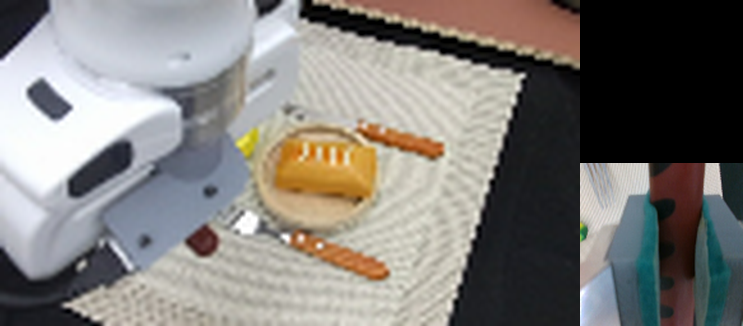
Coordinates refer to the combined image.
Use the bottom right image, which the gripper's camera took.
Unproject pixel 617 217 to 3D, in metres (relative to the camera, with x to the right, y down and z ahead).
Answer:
(-0.059, -0.029, 0.209)

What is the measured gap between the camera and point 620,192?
0.660ft

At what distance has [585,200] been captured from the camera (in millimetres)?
199

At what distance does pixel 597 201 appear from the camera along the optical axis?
0.200 metres

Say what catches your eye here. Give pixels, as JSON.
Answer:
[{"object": "sausage", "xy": [674, 227]}]

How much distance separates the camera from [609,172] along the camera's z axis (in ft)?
0.628

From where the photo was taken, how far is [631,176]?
0.193 metres

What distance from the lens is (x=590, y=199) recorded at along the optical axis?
0.198 m

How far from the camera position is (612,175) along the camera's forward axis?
0.635 ft

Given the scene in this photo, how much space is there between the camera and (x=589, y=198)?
0.198m
